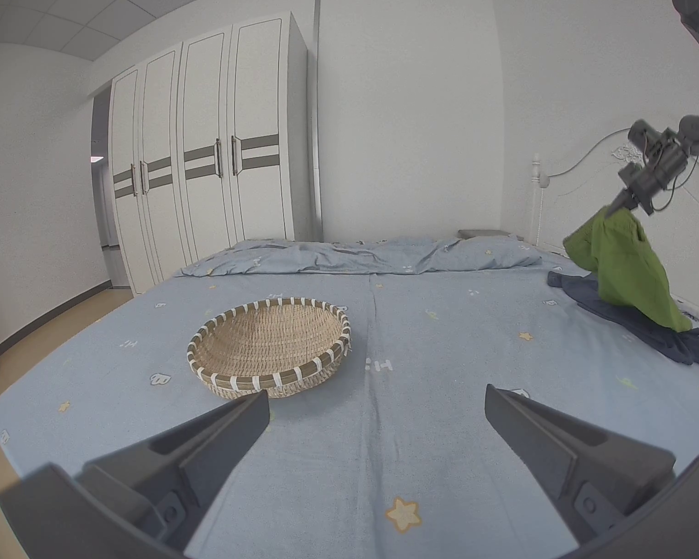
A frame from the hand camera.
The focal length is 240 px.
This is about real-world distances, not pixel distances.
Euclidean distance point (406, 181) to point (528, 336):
1597 mm
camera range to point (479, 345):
423 mm
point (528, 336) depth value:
423 mm
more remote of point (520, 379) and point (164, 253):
point (164, 253)
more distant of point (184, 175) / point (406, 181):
point (406, 181)
